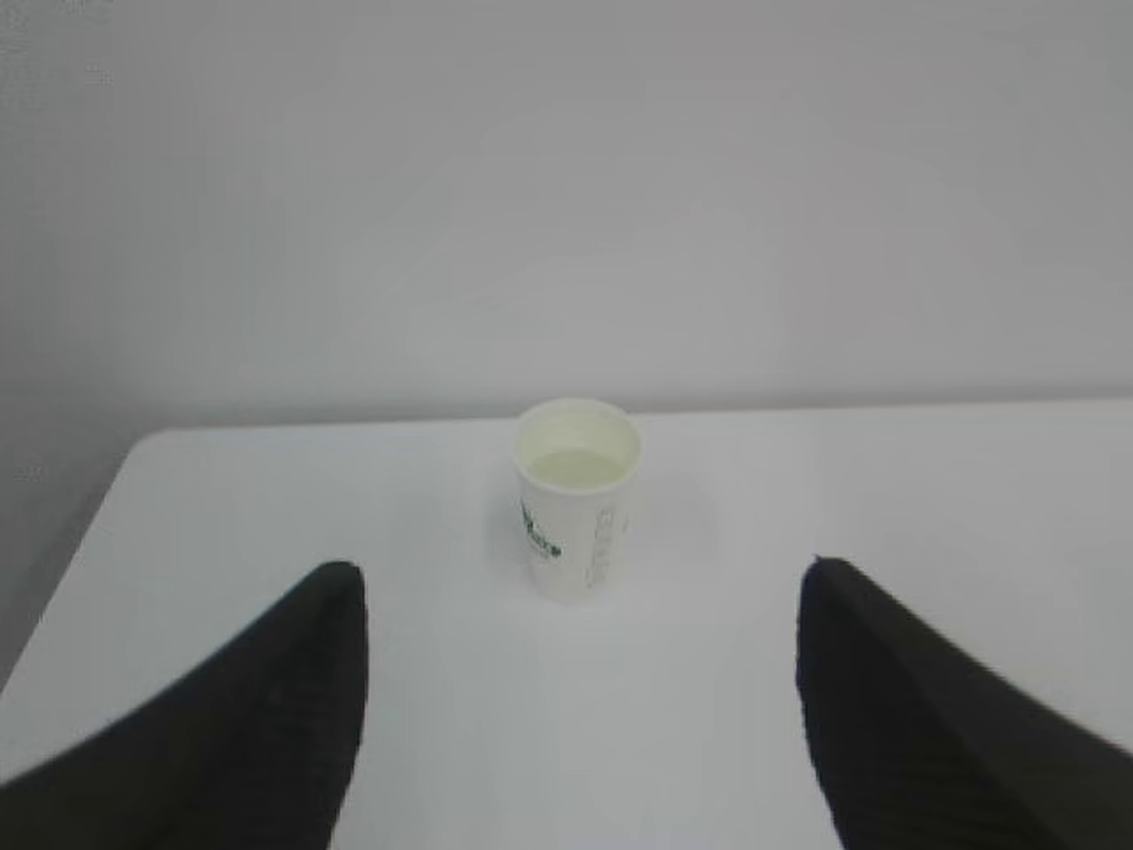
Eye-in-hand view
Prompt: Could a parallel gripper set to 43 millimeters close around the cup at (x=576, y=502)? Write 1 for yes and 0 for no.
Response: 0

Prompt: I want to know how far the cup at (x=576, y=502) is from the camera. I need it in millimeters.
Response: 505

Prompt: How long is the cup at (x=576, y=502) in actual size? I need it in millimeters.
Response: 129

